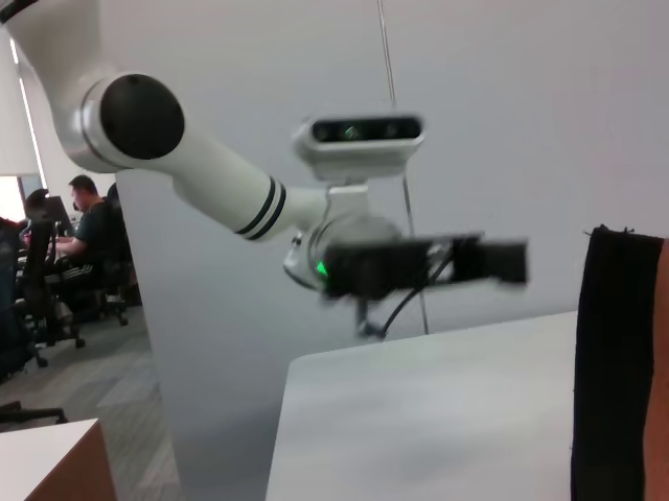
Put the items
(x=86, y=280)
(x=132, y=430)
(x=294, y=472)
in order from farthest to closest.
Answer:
1. (x=86, y=280)
2. (x=132, y=430)
3. (x=294, y=472)

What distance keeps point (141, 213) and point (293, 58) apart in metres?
0.294

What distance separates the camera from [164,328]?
2.956ft

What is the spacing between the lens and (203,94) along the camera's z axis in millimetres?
833

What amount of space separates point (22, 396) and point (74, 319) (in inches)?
48.23

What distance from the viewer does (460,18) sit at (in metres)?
0.817

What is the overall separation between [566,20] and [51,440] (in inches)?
47.26

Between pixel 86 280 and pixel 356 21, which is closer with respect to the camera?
pixel 356 21

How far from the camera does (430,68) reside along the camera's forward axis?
82.7cm

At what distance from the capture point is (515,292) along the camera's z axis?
876mm

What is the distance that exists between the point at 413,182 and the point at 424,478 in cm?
44.1

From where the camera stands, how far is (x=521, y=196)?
0.856 metres

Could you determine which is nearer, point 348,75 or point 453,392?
point 453,392

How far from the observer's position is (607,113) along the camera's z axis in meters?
0.838

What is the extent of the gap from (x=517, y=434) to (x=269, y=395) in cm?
44.3

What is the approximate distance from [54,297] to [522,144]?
4287mm

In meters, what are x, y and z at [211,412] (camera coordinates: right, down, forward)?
(-0.187, 0.232, 0.916)

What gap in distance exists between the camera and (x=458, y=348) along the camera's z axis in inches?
31.24

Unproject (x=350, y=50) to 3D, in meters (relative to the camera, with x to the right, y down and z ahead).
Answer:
(0.012, -0.262, 0.824)

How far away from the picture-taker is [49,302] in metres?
4.336

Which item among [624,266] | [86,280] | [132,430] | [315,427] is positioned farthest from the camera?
[86,280]

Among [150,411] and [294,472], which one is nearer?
[294,472]

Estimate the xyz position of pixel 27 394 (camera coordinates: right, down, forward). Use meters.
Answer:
(-1.692, 0.767, 3.447)
